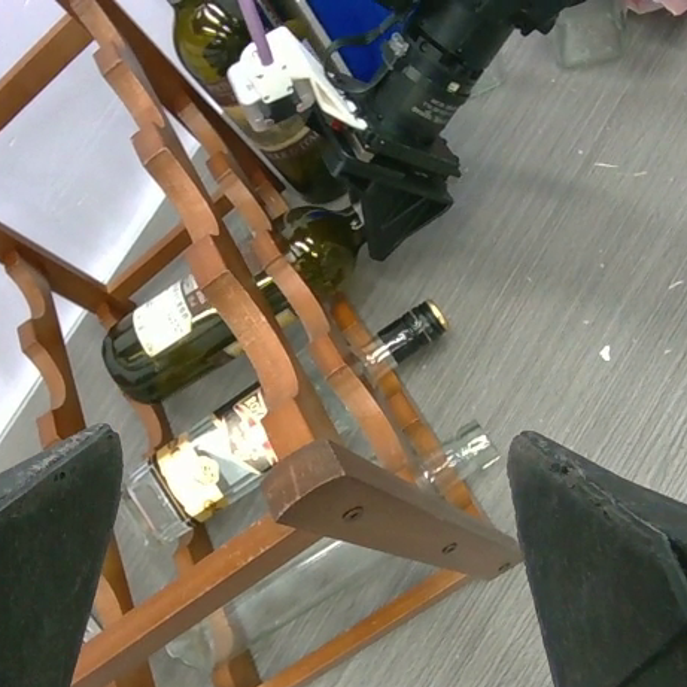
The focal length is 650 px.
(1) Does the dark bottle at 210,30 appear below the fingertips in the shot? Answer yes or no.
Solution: no
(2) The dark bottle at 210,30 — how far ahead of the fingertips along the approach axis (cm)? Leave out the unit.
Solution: 38.7
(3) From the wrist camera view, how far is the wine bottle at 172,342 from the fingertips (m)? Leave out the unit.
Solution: 0.361
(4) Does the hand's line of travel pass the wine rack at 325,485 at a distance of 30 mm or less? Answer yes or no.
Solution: no
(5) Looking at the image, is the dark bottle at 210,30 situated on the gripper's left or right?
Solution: left
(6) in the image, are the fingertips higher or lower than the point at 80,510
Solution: higher
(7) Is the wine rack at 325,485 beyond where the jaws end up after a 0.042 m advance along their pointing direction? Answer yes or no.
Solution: no
